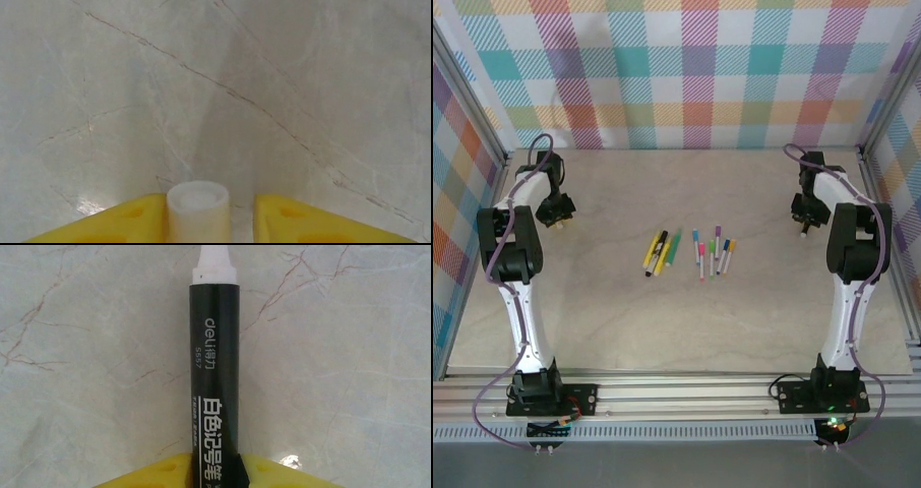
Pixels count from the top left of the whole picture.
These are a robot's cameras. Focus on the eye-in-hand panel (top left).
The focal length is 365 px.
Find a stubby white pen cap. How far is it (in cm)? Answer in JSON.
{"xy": [198, 223], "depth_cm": 7.7}
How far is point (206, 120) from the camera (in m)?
0.091
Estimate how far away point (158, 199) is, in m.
0.085
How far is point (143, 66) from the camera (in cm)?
8.9
